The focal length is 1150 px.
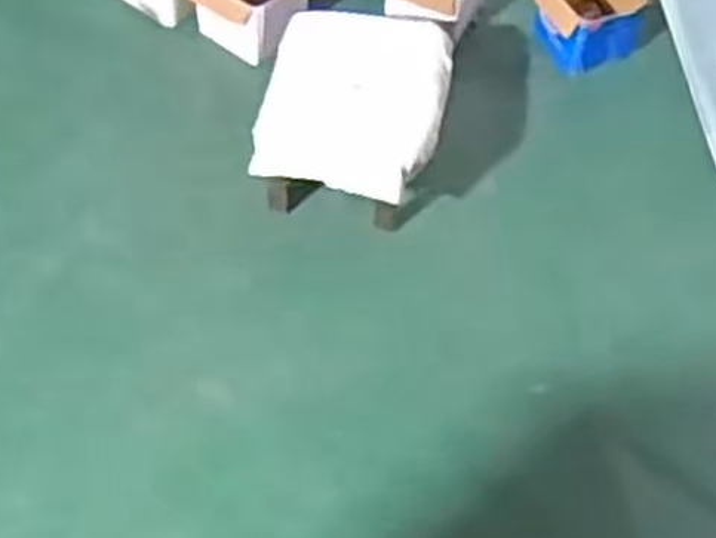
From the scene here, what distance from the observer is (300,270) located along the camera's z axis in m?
1.610

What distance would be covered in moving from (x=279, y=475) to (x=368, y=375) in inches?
6.87

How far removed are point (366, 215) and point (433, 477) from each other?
0.383 meters

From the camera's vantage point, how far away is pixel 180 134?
5.718ft

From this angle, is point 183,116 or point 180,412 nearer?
point 180,412

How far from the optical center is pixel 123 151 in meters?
1.730

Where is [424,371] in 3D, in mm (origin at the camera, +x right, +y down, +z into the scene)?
(90, 138, 1546)

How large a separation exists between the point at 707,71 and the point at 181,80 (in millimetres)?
1013

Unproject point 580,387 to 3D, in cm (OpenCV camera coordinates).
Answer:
(30.8, 16.4, 158.4)

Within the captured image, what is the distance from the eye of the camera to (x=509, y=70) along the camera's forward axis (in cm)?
182.5

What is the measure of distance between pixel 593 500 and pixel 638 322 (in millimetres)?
279

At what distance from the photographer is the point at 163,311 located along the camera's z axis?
1603mm

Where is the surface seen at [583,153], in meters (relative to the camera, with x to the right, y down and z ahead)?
(0.338, -0.174, 1.726)

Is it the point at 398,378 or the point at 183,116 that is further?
the point at 183,116

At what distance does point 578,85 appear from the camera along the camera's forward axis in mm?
1808

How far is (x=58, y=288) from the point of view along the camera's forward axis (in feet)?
5.300

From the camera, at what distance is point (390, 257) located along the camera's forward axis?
5.240 ft

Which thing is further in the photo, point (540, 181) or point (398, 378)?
point (540, 181)

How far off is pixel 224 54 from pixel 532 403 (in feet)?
2.376

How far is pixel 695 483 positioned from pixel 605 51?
28.09 inches

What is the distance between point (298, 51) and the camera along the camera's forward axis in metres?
1.600
